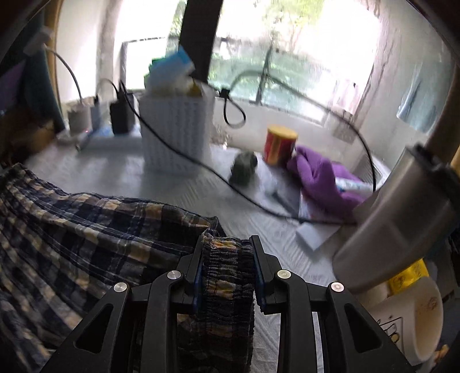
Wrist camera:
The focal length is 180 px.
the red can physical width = 52 millimeters
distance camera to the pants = 143 millimeters
